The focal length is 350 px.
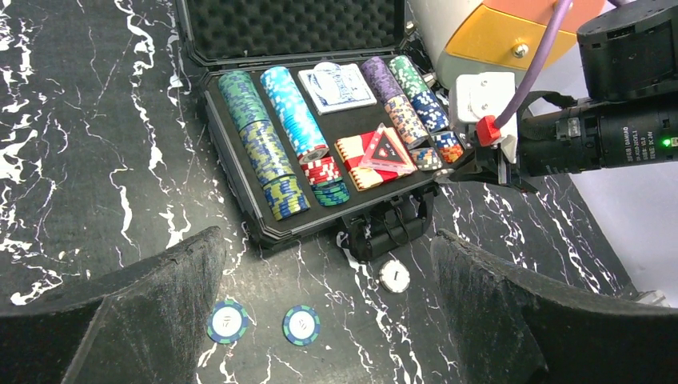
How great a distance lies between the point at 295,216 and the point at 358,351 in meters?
0.16

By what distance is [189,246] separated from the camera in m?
0.12

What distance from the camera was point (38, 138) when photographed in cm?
33.7

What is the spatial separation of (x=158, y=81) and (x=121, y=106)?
5.7cm

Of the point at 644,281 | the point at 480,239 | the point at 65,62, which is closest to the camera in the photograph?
the point at 65,62

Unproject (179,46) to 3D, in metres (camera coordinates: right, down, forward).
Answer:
(-0.200, -0.195, 0.447)

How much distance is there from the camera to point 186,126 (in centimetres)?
40.4

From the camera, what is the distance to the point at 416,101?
0.49 metres

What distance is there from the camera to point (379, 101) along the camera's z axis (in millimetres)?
472

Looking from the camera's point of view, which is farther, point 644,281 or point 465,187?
point 644,281

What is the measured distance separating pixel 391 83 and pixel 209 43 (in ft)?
0.77

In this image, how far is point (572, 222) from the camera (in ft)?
2.03

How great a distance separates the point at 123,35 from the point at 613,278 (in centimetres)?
84.5

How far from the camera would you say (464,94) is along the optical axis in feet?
0.88

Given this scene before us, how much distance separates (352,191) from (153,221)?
210mm

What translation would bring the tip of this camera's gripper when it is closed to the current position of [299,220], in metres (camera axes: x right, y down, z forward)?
(-0.032, 0.008, 0.204)

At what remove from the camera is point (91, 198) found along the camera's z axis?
0.33 m

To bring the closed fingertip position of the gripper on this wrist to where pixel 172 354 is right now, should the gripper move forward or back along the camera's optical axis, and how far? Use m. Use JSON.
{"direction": "back", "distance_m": 0.049}

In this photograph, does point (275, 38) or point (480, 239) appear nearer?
point (275, 38)

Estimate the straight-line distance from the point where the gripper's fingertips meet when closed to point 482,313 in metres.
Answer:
0.07

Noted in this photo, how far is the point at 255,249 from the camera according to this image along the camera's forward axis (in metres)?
0.38

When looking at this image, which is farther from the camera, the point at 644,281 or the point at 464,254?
the point at 644,281

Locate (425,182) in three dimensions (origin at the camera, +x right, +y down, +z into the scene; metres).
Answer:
(0.119, -0.016, 0.443)

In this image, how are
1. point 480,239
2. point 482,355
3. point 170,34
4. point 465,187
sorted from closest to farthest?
point 482,355 < point 170,34 < point 480,239 < point 465,187

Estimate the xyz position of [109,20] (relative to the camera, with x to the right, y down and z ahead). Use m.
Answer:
(-0.277, -0.217, 0.422)

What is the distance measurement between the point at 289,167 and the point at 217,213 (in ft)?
0.31

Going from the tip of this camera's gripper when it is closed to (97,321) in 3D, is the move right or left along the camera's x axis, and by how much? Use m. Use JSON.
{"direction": "left", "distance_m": 0.045}
